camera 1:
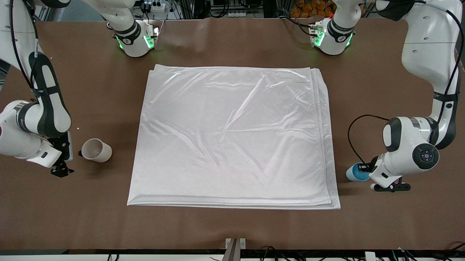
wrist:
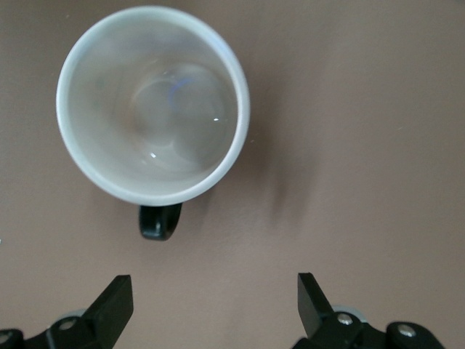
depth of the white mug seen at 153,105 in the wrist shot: 21.3 cm
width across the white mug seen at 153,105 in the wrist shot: 10.3 cm
